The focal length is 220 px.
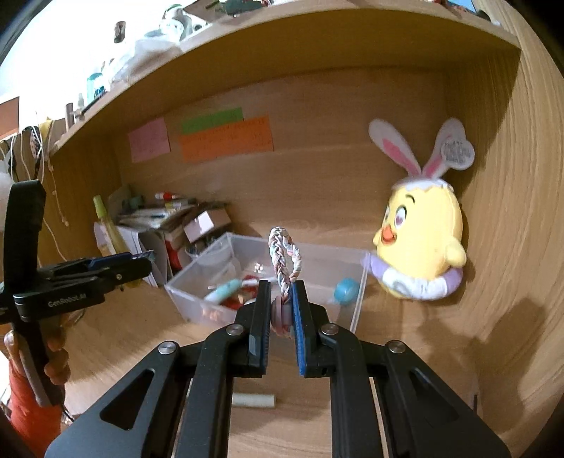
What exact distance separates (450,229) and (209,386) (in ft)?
0.913

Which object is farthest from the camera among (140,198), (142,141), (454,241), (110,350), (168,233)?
(140,198)

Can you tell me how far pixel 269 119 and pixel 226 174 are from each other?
0.142m

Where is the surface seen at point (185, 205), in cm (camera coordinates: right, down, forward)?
(-19.5, -6.0, 42.9)

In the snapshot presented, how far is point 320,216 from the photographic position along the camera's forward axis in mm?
411

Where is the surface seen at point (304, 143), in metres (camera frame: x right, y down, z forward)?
(0.046, -0.158, 0.353)

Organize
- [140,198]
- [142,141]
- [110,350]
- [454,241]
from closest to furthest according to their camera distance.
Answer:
[454,241] → [110,350] → [142,141] → [140,198]

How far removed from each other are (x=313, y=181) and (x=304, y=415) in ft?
1.179

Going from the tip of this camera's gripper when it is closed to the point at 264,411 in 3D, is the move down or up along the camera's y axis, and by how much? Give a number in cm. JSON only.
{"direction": "down", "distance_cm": 15.9}

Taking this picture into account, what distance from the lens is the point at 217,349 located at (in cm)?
6.3

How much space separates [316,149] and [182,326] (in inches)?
14.69

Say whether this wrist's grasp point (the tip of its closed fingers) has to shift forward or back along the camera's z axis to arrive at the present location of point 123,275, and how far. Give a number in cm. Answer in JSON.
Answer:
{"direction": "forward", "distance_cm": 2.2}

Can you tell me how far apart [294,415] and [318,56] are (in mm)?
431

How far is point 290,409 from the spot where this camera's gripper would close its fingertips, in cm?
16.5

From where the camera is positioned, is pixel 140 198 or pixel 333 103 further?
pixel 140 198

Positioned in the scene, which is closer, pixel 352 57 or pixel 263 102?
pixel 352 57

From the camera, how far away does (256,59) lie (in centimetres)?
20.7

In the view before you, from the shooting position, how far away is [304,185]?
0.390 meters

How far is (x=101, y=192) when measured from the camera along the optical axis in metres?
0.442

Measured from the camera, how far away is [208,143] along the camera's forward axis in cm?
39.6

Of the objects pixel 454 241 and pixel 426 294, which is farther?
pixel 426 294

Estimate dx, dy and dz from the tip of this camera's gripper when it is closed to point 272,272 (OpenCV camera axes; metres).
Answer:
(-0.011, 0.034, 0.266)

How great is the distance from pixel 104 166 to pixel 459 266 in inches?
29.91

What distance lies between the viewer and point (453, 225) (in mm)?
200

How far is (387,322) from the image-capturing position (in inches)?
10.33

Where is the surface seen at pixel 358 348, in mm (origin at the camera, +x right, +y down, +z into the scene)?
(27, 39, 62)

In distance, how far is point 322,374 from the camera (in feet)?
0.201
